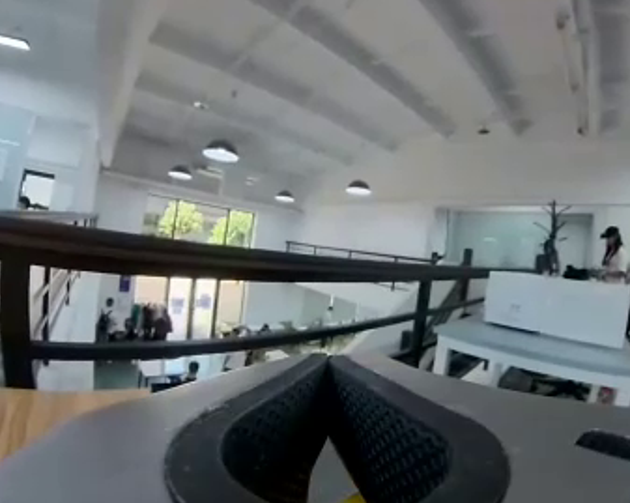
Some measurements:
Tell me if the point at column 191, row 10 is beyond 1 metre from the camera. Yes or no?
Yes
